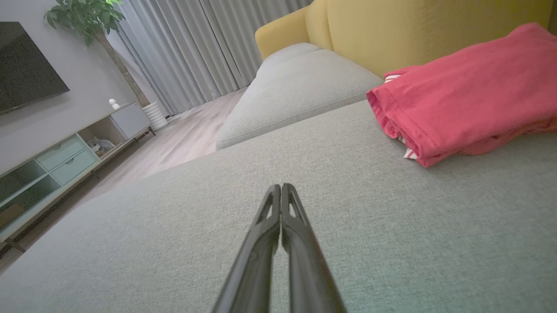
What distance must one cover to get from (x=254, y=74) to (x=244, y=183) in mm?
3608

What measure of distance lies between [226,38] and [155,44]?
1.130 meters

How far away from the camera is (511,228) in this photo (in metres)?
0.139

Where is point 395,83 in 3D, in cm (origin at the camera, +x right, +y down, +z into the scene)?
(14.2, -11.1, 25.9)

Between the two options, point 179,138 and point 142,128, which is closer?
point 179,138

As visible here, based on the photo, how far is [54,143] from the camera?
169.7 centimetres

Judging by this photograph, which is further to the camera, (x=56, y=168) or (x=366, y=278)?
(x=56, y=168)

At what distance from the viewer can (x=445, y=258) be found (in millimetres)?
141

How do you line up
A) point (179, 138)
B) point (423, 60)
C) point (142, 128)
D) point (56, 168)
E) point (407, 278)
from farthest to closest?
point (142, 128) > point (179, 138) > point (56, 168) > point (423, 60) > point (407, 278)

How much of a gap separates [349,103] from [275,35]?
2408 mm

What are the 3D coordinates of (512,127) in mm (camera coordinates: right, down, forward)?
(199, -39, 173)

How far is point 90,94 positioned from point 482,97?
3.466m

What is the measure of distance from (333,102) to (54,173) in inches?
88.89

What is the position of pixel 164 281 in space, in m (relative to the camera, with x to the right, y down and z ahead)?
(-0.113, 0.106, 0.209)

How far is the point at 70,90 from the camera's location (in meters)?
2.277

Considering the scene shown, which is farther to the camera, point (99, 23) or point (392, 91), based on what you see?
point (99, 23)

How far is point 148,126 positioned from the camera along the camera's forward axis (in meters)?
2.854

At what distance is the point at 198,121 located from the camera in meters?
2.656

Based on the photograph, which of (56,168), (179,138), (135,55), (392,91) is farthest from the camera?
(135,55)

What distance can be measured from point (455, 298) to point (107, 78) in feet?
12.491

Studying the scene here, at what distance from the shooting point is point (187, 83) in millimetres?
3588

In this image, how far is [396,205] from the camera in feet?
0.603

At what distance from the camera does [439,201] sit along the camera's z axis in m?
0.173
